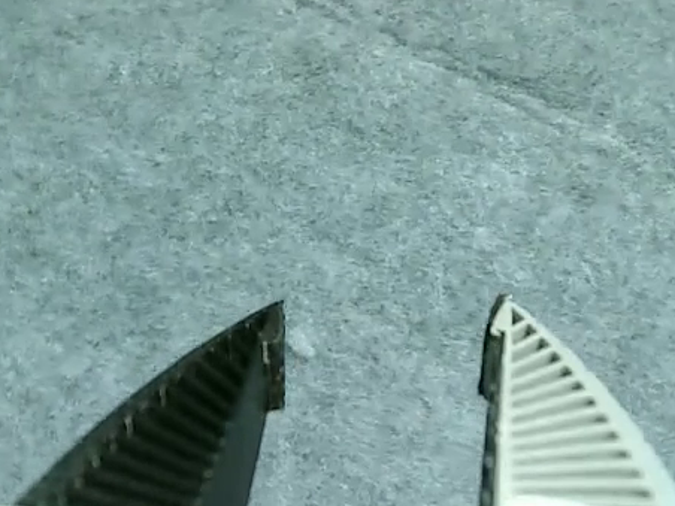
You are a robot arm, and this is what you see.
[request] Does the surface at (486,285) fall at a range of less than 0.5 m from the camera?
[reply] yes
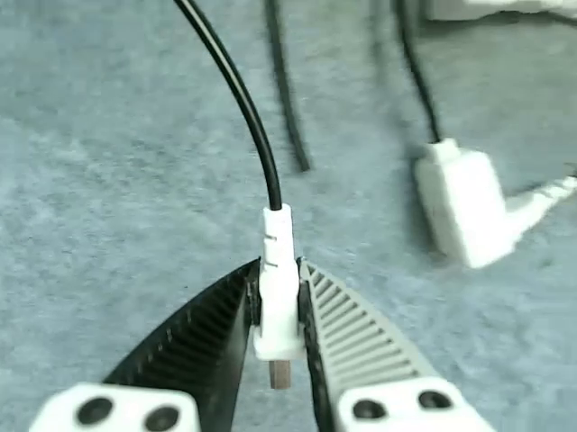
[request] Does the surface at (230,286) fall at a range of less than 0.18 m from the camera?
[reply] yes
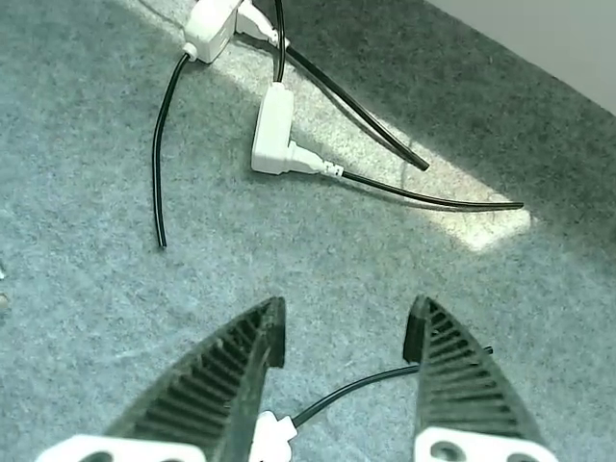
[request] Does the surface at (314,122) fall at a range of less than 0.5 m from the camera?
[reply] yes
